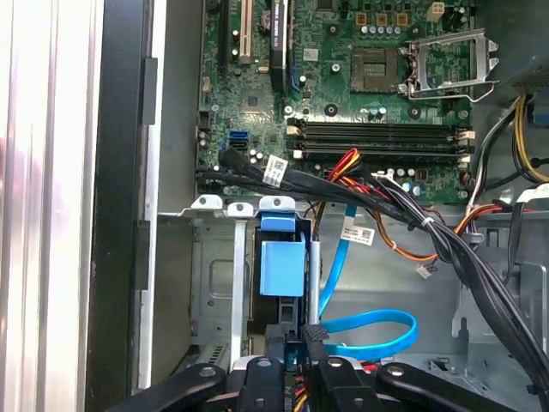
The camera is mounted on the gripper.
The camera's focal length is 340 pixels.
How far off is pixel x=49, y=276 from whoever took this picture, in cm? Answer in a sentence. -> The camera is separated from pixel x=49, y=276 by 32.8 cm.
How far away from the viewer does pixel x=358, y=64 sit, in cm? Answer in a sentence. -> The estimated depth of pixel x=358, y=64 from the camera is 30.7 cm.
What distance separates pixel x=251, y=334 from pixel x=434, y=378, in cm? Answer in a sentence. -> Measured in 3D, the distance from pixel x=251, y=334 to pixel x=434, y=378 is 8.9 cm.
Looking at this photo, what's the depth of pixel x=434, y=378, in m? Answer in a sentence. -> The range from the camera to pixel x=434, y=378 is 0.103 m.
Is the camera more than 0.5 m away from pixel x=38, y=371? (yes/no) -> No
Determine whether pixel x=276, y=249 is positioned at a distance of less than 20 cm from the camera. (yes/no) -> Yes
